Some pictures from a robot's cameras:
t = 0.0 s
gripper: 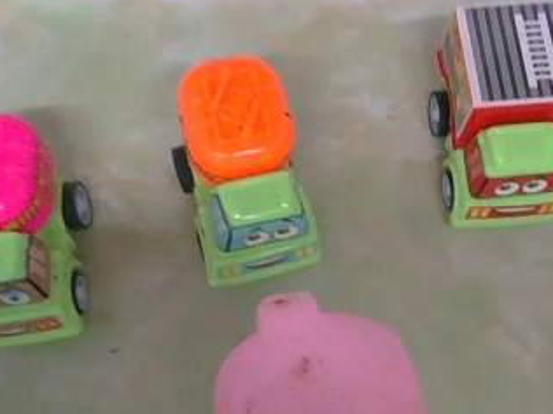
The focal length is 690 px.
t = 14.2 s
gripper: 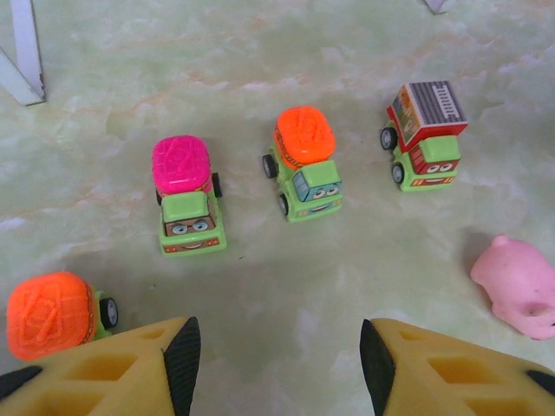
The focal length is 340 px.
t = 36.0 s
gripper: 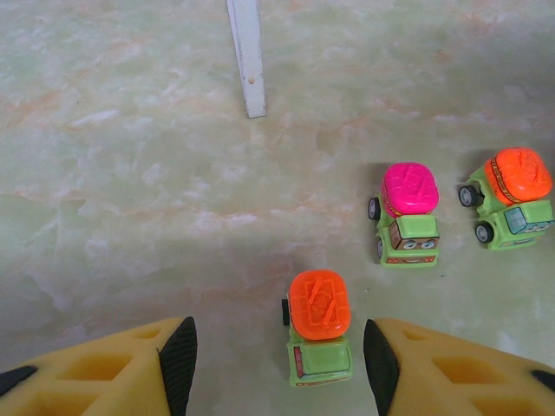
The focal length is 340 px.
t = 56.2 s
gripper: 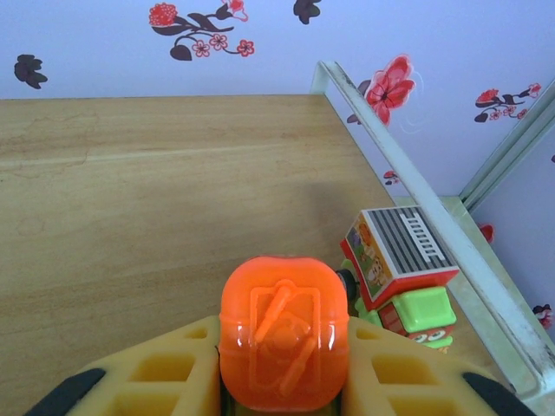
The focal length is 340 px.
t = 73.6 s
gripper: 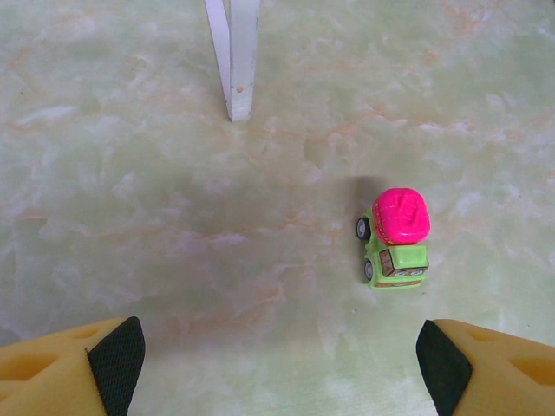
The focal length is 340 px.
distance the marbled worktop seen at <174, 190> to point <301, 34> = 13.8 centimetres
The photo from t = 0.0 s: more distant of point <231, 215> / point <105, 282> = Point <105, 282>
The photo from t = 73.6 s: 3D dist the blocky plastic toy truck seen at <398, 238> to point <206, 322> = 10.6 centimetres
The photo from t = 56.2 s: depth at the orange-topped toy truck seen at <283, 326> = 6.6 centimetres
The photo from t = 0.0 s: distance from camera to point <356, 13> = 21.1 centimetres
